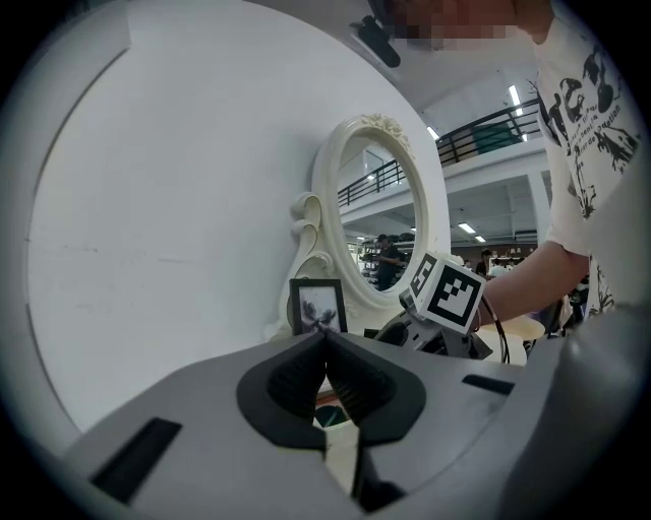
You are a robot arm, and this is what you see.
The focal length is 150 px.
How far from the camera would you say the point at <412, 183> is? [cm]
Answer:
59.3 cm.
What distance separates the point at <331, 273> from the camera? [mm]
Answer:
354 mm.
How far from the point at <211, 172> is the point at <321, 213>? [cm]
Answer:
27.1 cm.
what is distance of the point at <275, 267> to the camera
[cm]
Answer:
33.8 cm.
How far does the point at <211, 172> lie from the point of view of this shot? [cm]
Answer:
27.0 cm.
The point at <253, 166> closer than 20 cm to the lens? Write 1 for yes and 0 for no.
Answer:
0
